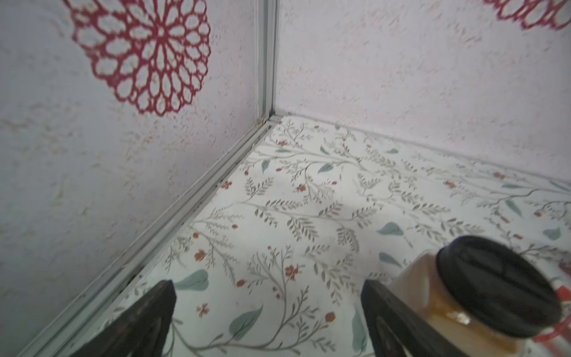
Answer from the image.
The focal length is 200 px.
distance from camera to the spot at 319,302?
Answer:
7.2 inches.
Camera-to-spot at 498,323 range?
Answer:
3.5 inches.
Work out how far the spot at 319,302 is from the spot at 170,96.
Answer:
11.0 inches.
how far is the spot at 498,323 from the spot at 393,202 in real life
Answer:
7.7 inches.
